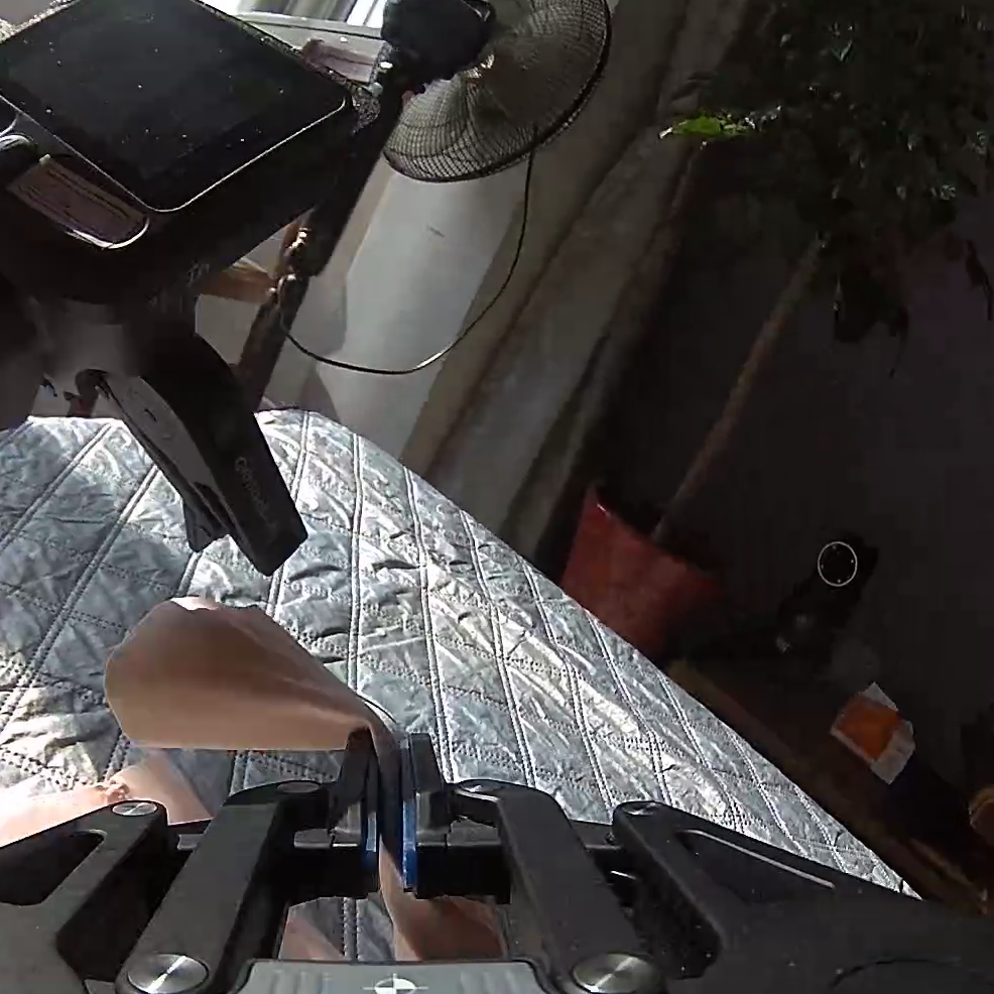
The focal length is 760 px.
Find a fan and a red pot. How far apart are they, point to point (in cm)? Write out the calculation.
Fan: pixel (477, 121), depth ~ 91.5 cm
Red pot: pixel (628, 581), depth ~ 99.3 cm
Difference in the image plane ~ 67.2 cm
Depth difference = 99.3 - 91.5 = 7.8 cm
Straight-line distance = sqrt(difference in the image plane**2 + depth difference**2) = sqrt(67.2**2 + 7.8**2) = 67.7 cm
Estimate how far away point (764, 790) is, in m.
0.46
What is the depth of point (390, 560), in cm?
52.4
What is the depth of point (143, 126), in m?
0.14
